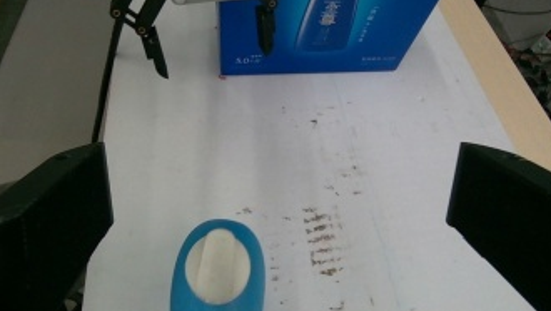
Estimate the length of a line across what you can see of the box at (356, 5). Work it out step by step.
Actual size ~ 23.8 cm
Edges: (219, 5), (433, 5)
Apparent size = 433 - 219 = 214 px
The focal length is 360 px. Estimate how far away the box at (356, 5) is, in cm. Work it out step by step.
Depth = focal length * actual size / apparent size = 360 * 23.8 / 214 = 40.0 cm
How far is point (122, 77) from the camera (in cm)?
48.0
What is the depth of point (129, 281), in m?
0.351
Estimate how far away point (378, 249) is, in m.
0.373
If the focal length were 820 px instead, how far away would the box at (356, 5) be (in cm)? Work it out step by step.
Depth = focal length * actual size / apparent size = 820 * 23.8 / 214 = 91.2 cm
